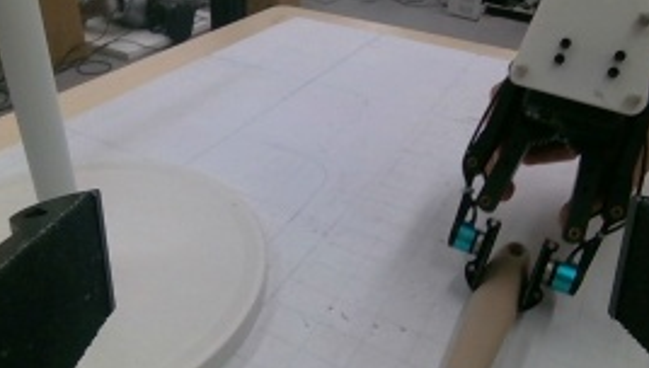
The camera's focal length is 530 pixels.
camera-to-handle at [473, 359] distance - 9.7 inches.
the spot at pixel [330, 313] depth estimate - 10.9 inches.
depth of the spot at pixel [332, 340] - 10.3 inches.
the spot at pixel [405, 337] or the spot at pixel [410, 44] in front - The spot at pixel [405, 337].
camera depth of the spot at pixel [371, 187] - 15.0 inches.
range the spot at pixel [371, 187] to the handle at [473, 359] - 6.3 inches.
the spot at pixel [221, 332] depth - 9.7 inches.
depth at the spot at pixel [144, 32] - 96.0 inches.
